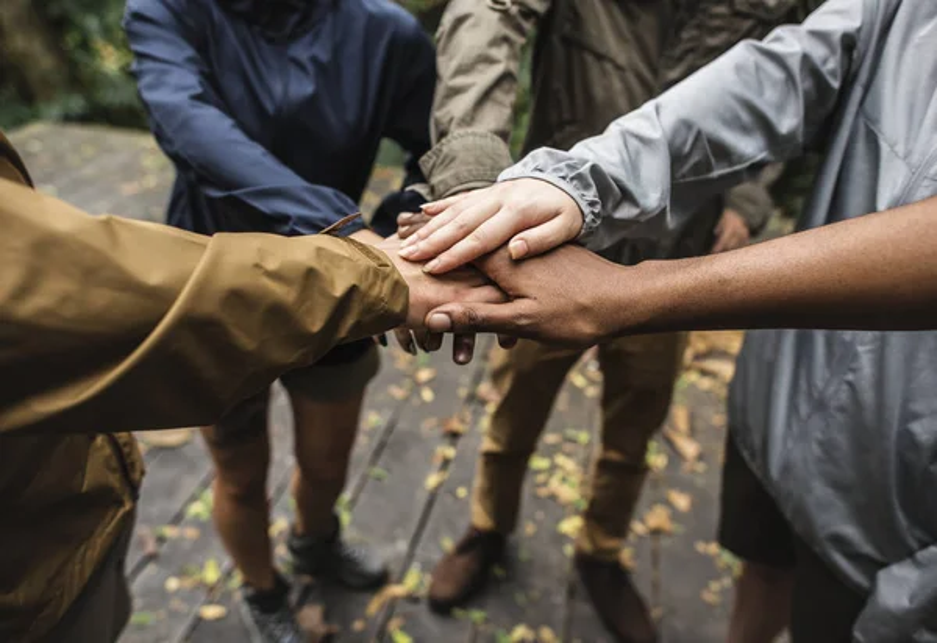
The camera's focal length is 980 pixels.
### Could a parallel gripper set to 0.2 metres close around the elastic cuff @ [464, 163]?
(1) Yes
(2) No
(1) Yes

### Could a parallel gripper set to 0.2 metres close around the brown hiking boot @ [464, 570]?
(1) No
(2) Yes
(2) Yes

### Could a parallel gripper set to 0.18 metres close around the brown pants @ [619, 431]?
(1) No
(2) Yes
(1) No

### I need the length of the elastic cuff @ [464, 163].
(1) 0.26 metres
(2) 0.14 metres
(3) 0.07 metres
(2) 0.14 metres

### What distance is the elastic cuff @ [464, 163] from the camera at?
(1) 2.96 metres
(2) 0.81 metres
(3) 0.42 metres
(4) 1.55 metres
(4) 1.55 metres

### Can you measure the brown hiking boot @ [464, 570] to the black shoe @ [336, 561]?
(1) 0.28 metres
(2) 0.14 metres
(1) 0.28 metres

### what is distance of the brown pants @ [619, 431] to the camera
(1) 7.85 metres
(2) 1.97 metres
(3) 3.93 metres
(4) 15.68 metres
(2) 1.97 metres

